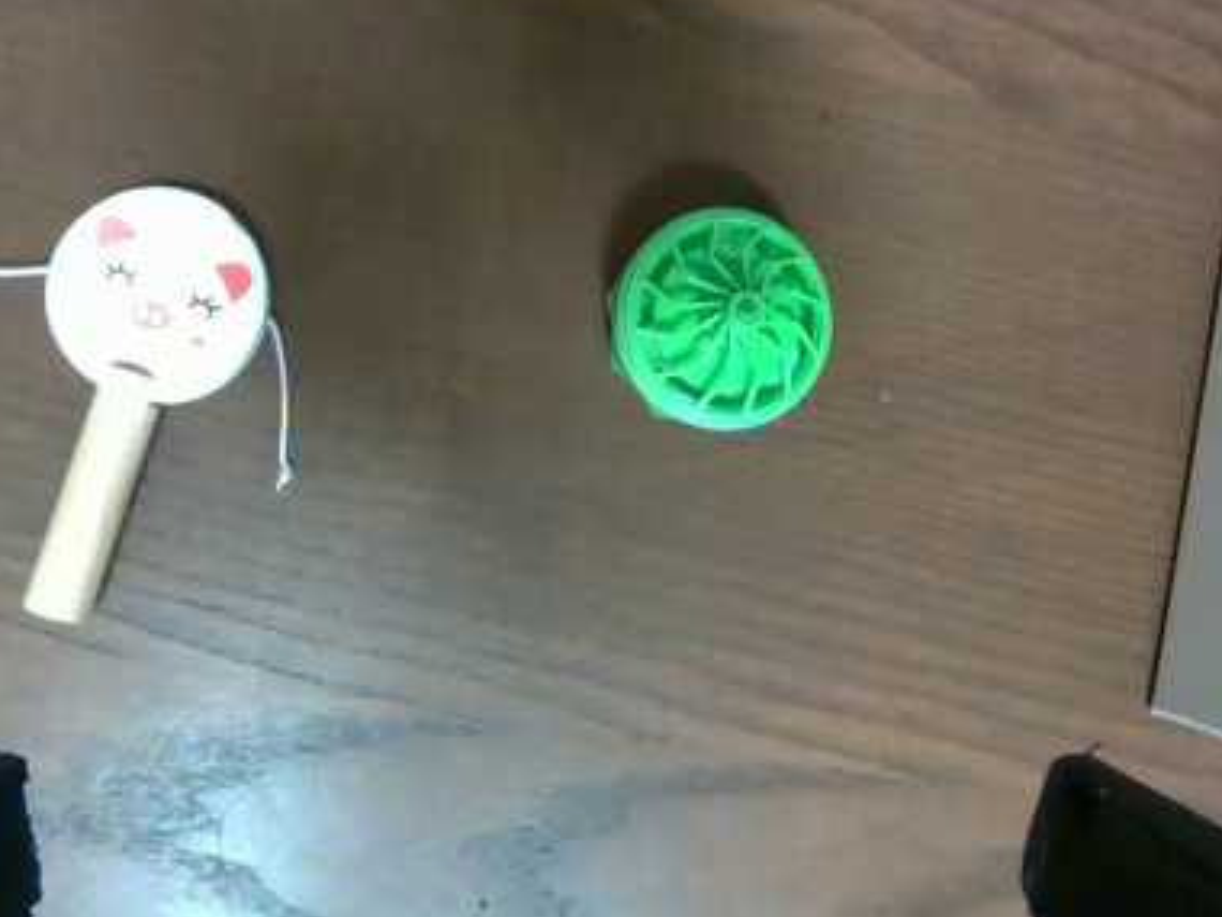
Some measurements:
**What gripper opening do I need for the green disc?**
About 0.051 m

